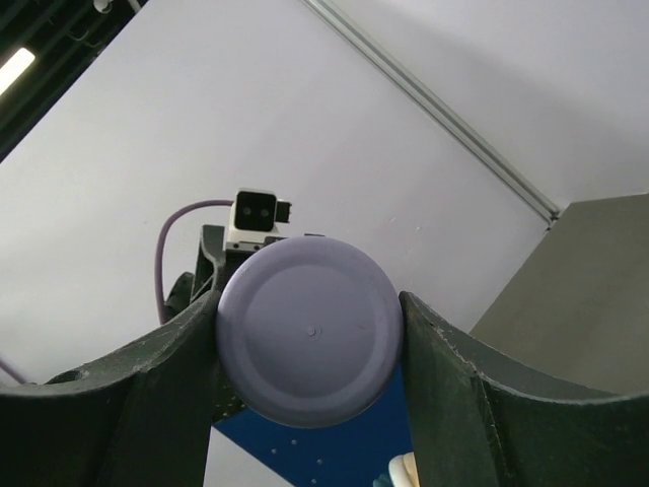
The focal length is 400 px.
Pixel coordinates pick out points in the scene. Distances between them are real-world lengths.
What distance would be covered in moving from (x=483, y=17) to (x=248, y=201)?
46.1cm

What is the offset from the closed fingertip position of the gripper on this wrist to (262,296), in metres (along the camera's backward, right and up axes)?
(0.025, -0.016, 0.005)

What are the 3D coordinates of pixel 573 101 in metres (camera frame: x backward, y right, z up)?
(-0.589, 0.374, 0.217)

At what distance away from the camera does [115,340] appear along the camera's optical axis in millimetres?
803

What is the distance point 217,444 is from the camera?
2.729 ft

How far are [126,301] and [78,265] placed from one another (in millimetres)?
119

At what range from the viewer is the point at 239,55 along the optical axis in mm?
810

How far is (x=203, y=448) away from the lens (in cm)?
10.8

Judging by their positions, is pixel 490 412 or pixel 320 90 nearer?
pixel 490 412

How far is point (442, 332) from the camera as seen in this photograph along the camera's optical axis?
0.101 metres

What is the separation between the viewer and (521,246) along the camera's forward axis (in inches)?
34.57

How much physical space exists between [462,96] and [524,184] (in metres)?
0.243

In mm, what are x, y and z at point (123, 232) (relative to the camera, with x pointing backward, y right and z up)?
(-799, -407, 28)

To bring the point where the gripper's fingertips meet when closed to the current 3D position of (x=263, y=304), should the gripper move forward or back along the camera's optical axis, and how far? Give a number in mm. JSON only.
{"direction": "back", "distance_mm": 25}

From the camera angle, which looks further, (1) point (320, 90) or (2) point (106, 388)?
(1) point (320, 90)

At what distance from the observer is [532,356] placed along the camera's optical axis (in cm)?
59.9

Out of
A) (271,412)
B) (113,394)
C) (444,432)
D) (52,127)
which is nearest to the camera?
(113,394)

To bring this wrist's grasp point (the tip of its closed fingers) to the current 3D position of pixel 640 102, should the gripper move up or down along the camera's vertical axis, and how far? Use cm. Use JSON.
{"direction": "up", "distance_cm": 20.9}

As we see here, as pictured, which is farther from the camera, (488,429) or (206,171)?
(206,171)

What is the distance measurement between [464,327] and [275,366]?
2.723ft

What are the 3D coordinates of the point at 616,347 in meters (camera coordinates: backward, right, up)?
(-0.492, 0.366, -0.126)

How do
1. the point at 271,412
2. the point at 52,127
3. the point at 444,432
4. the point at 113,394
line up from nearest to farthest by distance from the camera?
the point at 113,394
the point at 444,432
the point at 271,412
the point at 52,127

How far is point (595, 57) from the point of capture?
50.7cm

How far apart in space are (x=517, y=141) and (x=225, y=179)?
0.583 m

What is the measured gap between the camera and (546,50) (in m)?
0.549

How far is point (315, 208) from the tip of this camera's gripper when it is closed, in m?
0.692

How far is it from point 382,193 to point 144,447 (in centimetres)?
80.4
